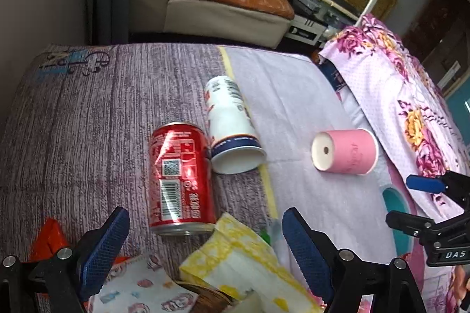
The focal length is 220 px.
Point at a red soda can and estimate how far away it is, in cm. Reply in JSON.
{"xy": [179, 183], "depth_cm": 17.0}
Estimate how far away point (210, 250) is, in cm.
16.3
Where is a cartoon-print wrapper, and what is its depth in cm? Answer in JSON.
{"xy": [137, 304], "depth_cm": 12.7}
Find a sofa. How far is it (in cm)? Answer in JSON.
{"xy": [221, 3], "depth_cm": 79.4}
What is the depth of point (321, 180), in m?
0.27
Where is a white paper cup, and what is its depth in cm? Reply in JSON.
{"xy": [231, 133], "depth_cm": 20.4}
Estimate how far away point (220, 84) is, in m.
0.24
